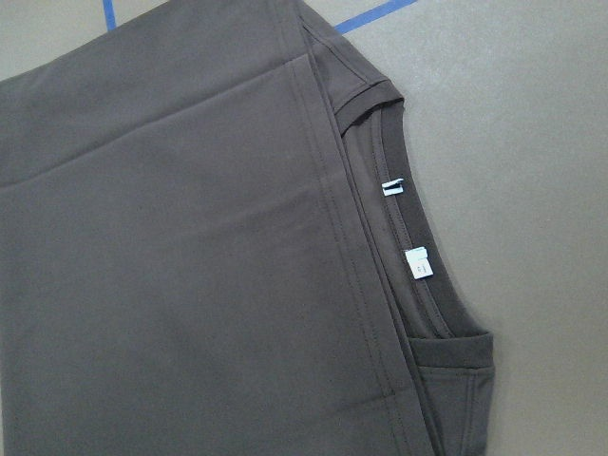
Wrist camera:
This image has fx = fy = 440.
Q: Find the distance between pixel 89,249 and the camera.
A: ~36.9cm
Q: Find the distance between pixel 533,46 and the camera.
A: ~29.7cm
Q: Find the distance between pixel 162,359 and the camera.
A: ~32.7cm
Q: Find the distance between pixel 286,66 and the camera.
A: ~35.0cm
Q: Find the distance between pixel 38,266 and the camera.
A: ~38.1cm
Q: Find the distance between pixel 454,258 and the camera.
A: ~28.4cm
Q: How far does pixel 358,256 lie from the point of view of this shot?
A: ~29.9cm
Q: Straight-line distance, pixel 89,249 to pixel 358,256?
A: ~22.8cm
